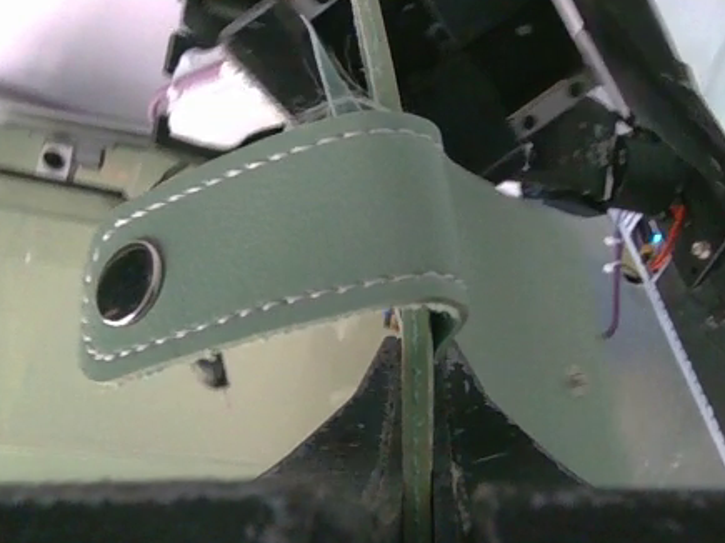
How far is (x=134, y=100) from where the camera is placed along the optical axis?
0.876 m

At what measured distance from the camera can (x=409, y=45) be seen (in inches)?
9.30

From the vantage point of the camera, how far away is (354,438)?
3.47 inches

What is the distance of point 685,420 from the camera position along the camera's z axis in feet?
1.763

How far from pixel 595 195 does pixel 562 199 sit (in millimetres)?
26

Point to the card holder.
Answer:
(349, 239)

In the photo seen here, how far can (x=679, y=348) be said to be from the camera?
557 mm

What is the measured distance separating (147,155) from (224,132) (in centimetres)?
43.3

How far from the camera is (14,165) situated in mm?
898

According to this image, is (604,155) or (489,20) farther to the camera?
(604,155)

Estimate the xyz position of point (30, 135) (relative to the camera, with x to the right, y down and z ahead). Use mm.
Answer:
(-392, -163, 886)

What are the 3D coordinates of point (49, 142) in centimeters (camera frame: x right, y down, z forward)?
(-37.1, -15.5, 88.6)

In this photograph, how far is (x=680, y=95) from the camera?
7.18 inches

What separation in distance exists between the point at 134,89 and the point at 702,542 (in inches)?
35.69

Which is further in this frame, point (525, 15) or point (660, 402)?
point (660, 402)

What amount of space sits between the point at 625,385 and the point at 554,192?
0.653 ft

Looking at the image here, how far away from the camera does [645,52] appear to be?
18.7cm
